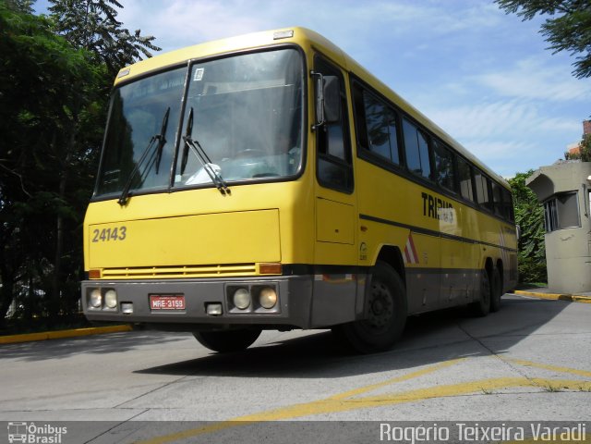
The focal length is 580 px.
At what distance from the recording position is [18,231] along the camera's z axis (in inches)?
586

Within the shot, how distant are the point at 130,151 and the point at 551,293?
58.6 ft

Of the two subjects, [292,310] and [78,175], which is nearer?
[292,310]

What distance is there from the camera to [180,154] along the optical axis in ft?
18.9

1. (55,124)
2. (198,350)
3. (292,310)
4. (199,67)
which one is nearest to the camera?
(292,310)

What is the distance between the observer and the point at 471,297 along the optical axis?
11.0 m

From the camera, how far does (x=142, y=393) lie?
17.1ft

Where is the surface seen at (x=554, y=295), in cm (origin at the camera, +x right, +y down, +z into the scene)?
(868, 246, 1945)

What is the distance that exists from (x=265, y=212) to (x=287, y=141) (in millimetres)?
716

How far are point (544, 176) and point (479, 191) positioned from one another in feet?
33.5

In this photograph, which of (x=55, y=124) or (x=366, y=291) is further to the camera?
(x=55, y=124)

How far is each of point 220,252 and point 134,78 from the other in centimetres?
251

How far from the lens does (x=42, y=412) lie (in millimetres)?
4773

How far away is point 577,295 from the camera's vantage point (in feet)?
60.7

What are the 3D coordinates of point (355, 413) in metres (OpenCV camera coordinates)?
(0.43, 1.37, 4.16)

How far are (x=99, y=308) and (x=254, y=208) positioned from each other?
2132mm

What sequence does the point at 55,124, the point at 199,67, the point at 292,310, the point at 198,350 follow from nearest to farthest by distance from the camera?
the point at 292,310, the point at 199,67, the point at 198,350, the point at 55,124

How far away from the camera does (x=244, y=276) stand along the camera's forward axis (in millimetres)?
5250

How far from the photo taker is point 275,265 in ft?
16.9

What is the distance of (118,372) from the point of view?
21.9ft

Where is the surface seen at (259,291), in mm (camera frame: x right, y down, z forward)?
(-318, 623, 5188)

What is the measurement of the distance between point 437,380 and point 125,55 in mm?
19559

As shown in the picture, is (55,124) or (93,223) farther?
(55,124)
